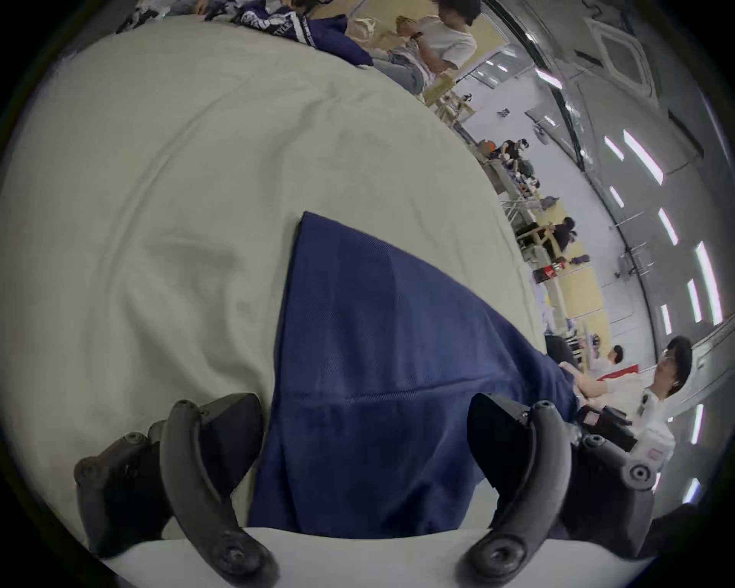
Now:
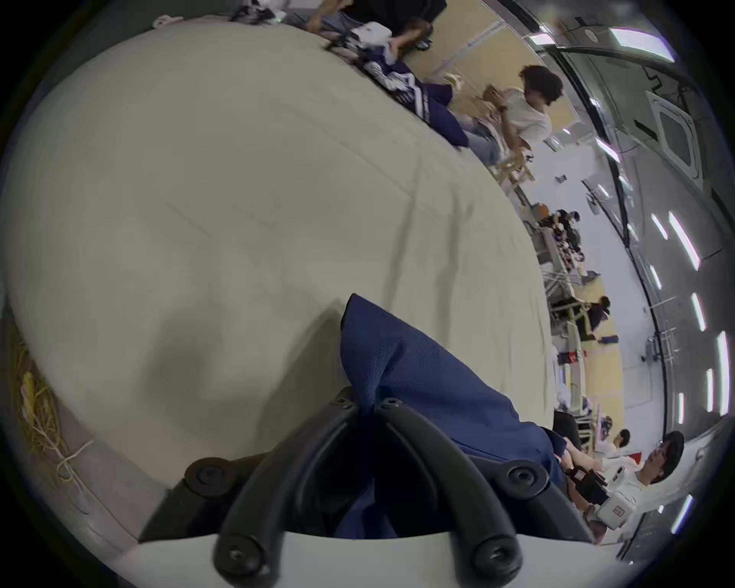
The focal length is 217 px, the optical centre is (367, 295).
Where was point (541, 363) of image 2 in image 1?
[517, 277]
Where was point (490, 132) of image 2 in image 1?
[408, 59]
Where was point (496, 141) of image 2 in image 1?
[416, 66]
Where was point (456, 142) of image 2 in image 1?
[355, 61]
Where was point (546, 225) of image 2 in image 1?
[495, 157]
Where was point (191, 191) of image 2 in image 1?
out of view
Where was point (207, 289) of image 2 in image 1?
out of view
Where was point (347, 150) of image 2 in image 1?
[164, 69]
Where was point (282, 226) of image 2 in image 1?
out of view
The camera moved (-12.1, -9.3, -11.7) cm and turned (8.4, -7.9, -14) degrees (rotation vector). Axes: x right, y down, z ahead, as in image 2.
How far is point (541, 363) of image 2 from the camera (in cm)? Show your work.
Match in image 1: (517, 277)
Lens distortion: too large to triangulate
Estimated depth ~ 49.9 cm
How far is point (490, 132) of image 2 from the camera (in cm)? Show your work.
Match in image 1: (408, 59)
Lens distortion: too large to triangulate
Estimated depth ~ 91.7 cm
